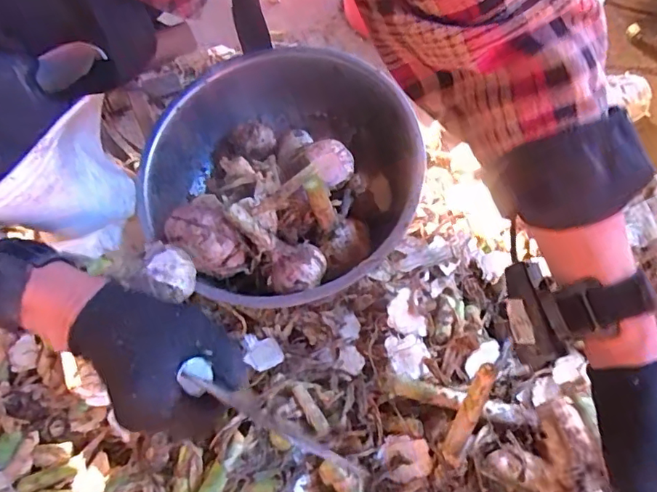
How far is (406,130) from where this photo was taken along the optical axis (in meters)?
0.462

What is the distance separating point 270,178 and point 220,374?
195mm

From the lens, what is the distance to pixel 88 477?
429 mm

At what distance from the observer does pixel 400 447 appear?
1.282 ft

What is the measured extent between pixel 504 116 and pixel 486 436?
258 millimetres

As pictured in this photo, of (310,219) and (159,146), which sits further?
(159,146)

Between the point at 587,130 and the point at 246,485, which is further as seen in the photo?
the point at 246,485

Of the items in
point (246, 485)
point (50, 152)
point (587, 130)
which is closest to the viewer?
point (587, 130)

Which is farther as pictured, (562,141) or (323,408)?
(323,408)

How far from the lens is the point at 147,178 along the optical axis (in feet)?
1.587

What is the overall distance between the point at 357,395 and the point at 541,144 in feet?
0.774

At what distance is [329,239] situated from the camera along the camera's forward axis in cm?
46.3

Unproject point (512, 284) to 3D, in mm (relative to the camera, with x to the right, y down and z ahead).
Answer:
(129, 27, 351)

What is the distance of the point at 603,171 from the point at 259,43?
356mm

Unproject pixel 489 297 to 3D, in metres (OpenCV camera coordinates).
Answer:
(0.158, 0.050, 0.491)

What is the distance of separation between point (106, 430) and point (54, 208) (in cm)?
22.0

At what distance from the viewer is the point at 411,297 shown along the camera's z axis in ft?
1.489

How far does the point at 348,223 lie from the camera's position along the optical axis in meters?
0.475

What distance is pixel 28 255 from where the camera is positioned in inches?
12.59

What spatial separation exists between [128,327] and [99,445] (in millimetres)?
210

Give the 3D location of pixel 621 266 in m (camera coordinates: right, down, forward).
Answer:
(0.168, 0.012, 0.288)

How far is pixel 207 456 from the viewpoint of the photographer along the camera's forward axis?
0.394m

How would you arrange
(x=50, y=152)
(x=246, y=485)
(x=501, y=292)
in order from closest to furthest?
1. (x=50, y=152)
2. (x=246, y=485)
3. (x=501, y=292)
